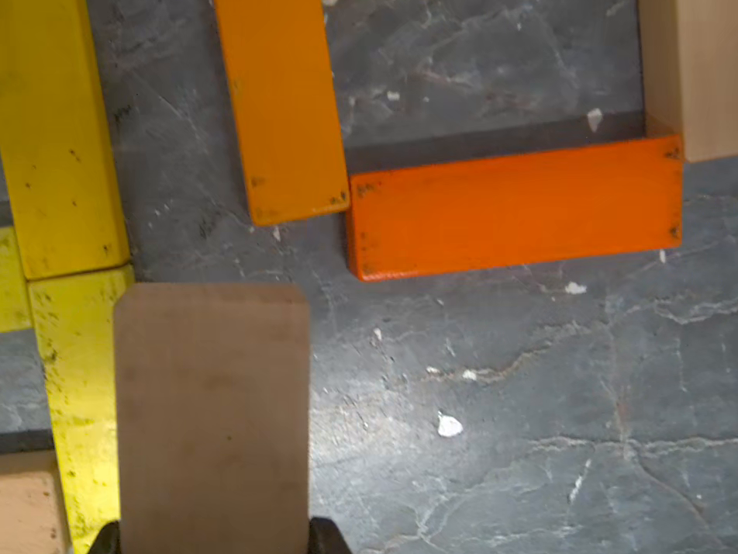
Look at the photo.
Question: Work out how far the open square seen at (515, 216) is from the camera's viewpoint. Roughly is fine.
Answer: approx. 163 mm

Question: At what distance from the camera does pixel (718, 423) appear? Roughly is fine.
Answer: approx. 203 mm

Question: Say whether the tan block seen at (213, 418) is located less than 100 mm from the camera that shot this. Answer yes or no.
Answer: yes

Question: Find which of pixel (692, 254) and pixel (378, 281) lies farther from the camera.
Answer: pixel (692, 254)

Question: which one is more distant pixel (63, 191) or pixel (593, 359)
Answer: pixel (593, 359)

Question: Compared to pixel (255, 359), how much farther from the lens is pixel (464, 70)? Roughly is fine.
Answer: approx. 96 mm

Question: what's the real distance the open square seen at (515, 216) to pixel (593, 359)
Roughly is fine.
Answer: approx. 56 mm

